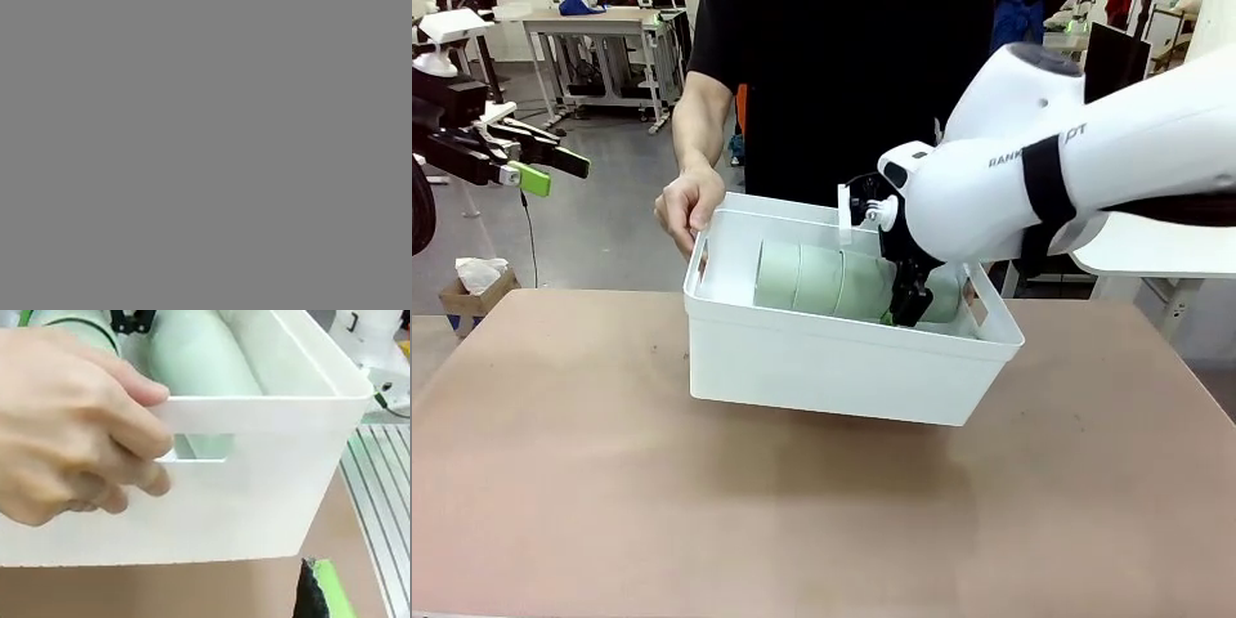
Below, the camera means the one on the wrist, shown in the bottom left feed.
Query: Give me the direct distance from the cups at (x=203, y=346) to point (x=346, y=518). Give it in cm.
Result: 29.9
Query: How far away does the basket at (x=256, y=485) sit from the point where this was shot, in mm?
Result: 356
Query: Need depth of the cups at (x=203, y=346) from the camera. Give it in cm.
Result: 46.1
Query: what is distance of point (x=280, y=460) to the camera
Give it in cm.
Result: 34.5
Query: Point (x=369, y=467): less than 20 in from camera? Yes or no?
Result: No.
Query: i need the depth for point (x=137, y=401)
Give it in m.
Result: 0.280
